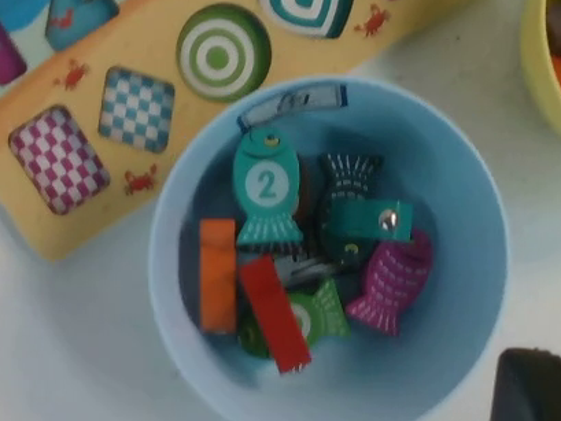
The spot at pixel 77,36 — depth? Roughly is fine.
Approximately 31 cm.
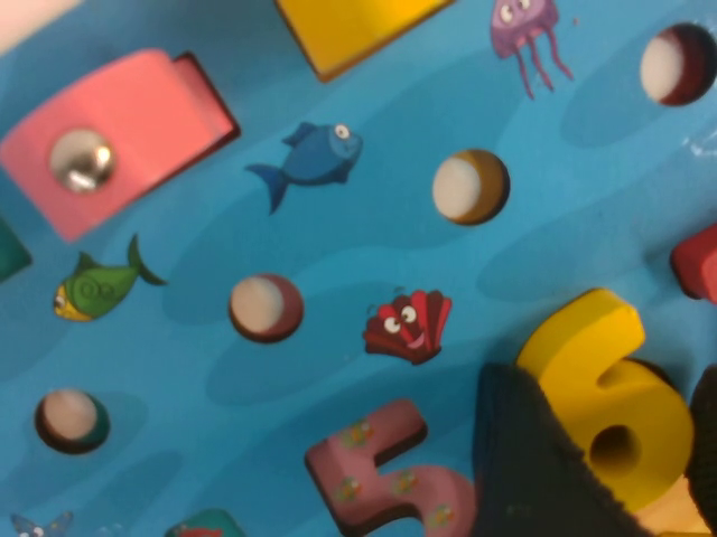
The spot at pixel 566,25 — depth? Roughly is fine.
Approximately 10 cm.
